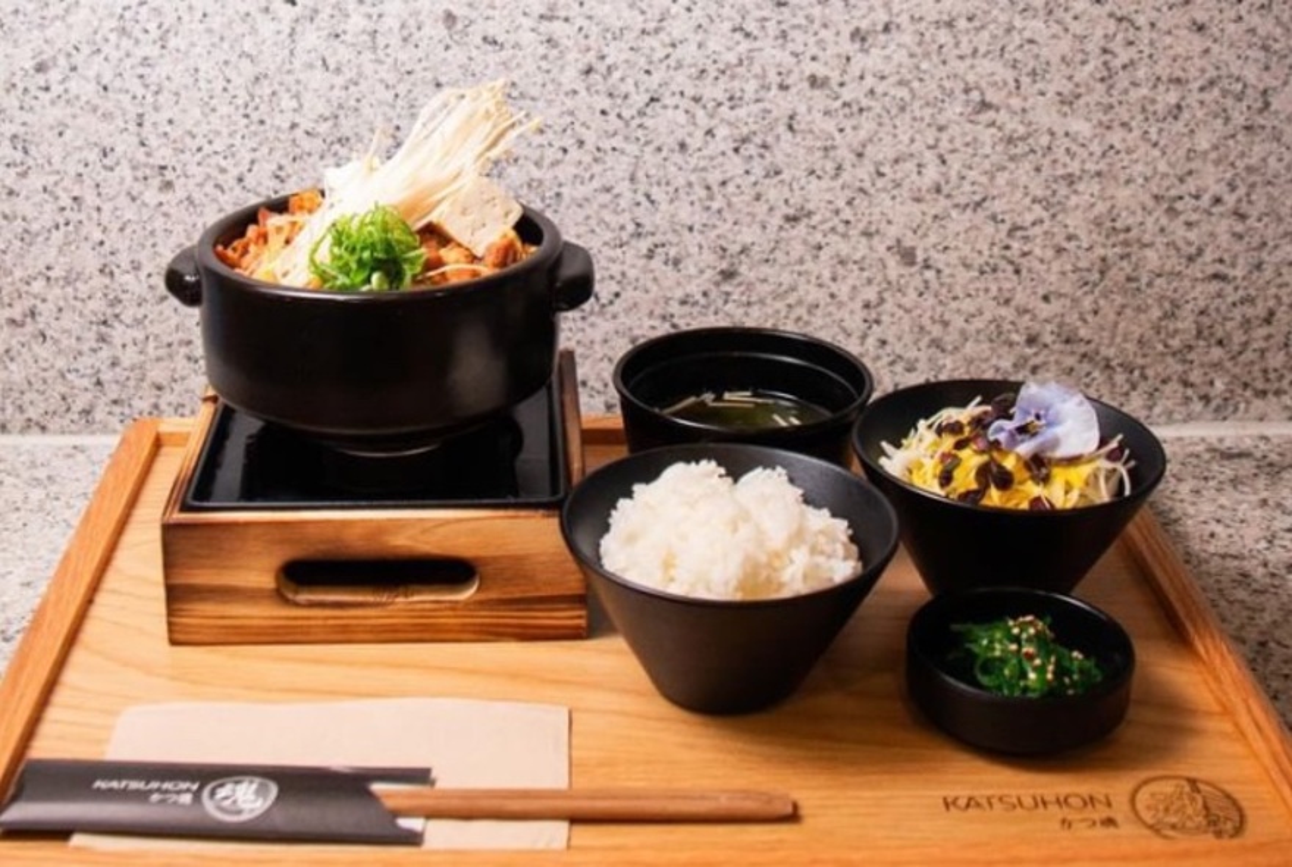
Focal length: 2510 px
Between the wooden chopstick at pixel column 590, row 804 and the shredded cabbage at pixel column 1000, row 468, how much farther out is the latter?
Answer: 0.125 metres
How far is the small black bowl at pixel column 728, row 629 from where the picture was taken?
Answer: 0.848 metres
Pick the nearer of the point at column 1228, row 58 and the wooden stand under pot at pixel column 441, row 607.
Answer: the wooden stand under pot at pixel column 441, row 607
